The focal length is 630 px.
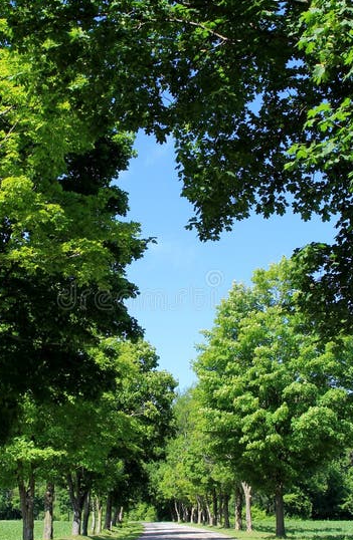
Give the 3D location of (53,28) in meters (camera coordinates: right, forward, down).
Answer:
(-1.51, 7.87, -2.97)

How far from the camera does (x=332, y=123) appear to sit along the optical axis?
6672mm

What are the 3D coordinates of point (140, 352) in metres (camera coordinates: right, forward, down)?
(-2.59, 45.06, 5.93)

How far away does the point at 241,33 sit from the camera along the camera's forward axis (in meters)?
7.78

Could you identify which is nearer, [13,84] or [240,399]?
[13,84]

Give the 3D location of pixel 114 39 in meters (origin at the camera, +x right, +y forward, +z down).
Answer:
(-0.74, 7.61, -2.74)

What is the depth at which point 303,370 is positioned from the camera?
29105 millimetres

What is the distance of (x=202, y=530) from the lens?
5363 centimetres

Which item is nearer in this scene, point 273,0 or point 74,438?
point 273,0

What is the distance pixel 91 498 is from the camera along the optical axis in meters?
57.4

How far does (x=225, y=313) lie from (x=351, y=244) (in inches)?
908

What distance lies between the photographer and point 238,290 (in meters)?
34.8

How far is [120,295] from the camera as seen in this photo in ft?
53.3

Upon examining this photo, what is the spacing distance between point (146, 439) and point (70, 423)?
26.9m

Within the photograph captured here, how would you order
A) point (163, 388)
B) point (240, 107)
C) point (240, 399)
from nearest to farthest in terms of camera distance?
point (240, 107)
point (240, 399)
point (163, 388)

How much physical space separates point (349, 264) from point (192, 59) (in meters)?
4.49

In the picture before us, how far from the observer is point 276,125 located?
10.1 m

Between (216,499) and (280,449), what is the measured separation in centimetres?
4681

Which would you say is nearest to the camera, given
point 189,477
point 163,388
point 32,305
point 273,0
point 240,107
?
point 273,0

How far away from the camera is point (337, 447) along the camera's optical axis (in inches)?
1151

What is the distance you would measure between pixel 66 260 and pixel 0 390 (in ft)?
12.5

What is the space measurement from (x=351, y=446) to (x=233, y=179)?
22814 millimetres

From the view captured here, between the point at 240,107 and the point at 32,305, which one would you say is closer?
the point at 240,107
